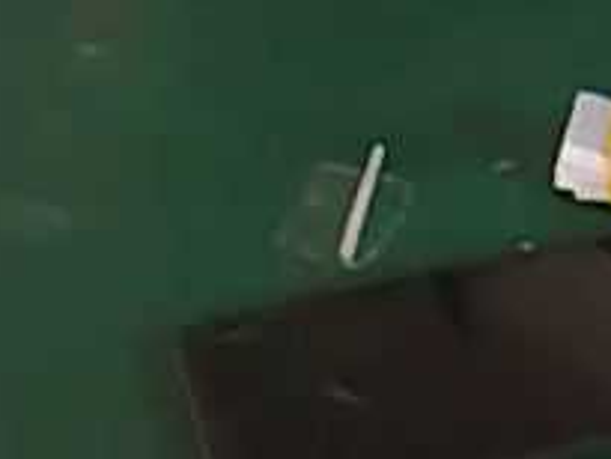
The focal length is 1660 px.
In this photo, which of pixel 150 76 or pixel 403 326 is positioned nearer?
pixel 403 326

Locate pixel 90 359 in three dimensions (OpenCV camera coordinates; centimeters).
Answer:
(-6.2, 3.8, 49.2)

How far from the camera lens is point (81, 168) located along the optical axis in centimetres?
54.7

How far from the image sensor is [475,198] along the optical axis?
541 millimetres

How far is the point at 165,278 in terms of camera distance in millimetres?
514

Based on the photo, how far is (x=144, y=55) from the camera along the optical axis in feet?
1.930

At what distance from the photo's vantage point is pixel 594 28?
1.973 feet

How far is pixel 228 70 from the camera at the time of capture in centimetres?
57.6

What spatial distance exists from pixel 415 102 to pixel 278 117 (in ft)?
0.155

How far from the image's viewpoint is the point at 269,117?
55.8 cm

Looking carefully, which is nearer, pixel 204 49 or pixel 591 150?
pixel 591 150

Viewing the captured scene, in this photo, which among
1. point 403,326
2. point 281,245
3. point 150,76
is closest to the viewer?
point 403,326

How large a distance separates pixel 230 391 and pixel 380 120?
0.128m

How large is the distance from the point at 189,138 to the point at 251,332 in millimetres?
94

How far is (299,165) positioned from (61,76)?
0.092 m

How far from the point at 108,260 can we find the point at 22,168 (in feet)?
0.153

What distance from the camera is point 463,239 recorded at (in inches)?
20.94

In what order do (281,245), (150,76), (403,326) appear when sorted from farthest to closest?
1. (150,76)
2. (281,245)
3. (403,326)

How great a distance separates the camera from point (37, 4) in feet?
1.984

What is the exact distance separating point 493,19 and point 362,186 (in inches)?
3.87

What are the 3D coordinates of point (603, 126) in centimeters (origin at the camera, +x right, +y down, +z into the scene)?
(9.5, -3.3, 52.7)

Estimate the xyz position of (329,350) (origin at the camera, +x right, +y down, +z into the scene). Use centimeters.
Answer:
(0.7, 3.5, 47.7)
